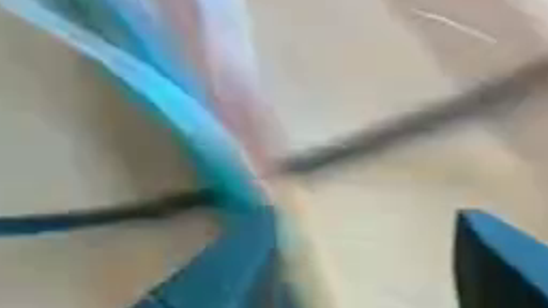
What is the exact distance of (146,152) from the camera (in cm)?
19.3

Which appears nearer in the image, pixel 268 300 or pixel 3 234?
pixel 268 300

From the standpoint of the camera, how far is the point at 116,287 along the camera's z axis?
0.580 ft

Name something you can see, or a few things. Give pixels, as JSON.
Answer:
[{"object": "cables", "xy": [159, 56]}]

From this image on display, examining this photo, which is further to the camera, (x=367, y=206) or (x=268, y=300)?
(x=367, y=206)

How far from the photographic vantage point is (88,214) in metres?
0.187

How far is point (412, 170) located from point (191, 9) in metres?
0.085

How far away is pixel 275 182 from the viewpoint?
182 mm

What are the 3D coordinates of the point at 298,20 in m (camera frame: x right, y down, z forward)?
(0.007, -0.040, 0.203)

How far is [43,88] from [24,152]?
2.1 centimetres

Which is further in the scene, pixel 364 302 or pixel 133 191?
pixel 133 191

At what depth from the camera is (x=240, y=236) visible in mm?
93

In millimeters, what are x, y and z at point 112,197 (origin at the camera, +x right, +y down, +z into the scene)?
(-43, 12, 188)

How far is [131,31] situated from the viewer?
21.2 centimetres

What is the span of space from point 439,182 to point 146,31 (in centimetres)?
9.9

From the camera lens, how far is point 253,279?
7.9cm

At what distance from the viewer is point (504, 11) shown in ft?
0.629

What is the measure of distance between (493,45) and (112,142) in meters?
0.109
